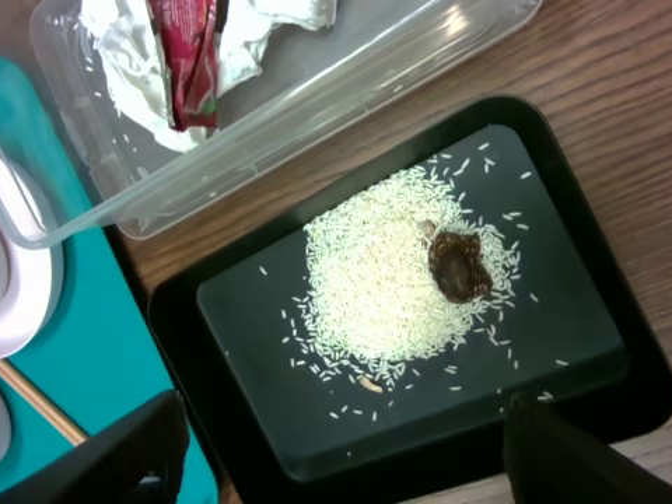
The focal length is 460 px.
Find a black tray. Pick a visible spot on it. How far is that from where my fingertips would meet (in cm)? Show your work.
Where the fingertips would meet: pixel (342, 417), depth ≈ 9.5 cm
Black tray: pixel (301, 457), depth ≈ 33.3 cm
Forward = object depth - fingertip depth = 33.3 - 9.5 = 23.8 cm
Right of the fingertips ≈ -3.0 cm
Down from the fingertips ≈ 11.7 cm
Total distance = √(forward² + right² + down²) = √(23.8² + (-3.0)² + 11.7²) = 26.7 cm
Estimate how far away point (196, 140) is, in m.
0.29
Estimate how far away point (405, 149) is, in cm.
26.9
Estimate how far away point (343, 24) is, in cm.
27.1
